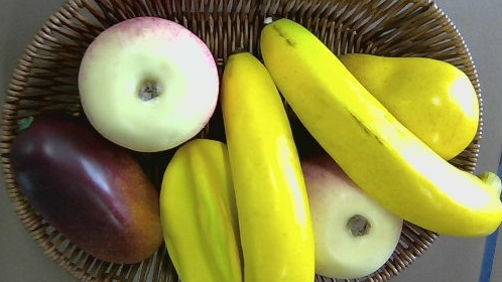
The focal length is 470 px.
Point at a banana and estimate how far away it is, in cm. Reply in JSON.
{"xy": [442, 197], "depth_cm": 25.3}
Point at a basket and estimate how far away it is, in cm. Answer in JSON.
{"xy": [361, 10], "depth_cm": 31.2}
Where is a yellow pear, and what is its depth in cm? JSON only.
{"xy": [428, 94], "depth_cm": 27.3}
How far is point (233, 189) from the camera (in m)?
0.272
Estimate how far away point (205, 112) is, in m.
0.262
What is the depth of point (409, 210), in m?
0.259
